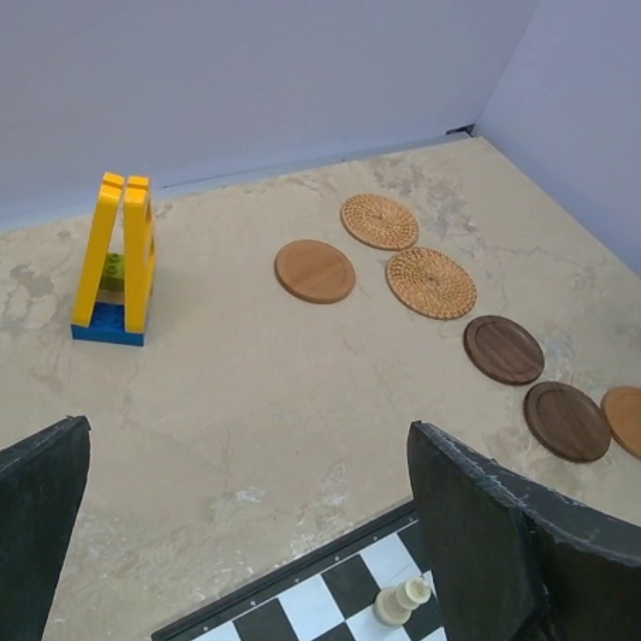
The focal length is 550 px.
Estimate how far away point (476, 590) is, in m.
0.10
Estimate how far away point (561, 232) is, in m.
0.75
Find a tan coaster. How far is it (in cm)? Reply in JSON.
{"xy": [428, 279], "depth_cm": 63.6}
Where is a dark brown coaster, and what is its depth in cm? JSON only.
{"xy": [566, 420], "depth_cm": 54.9}
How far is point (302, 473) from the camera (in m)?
0.47
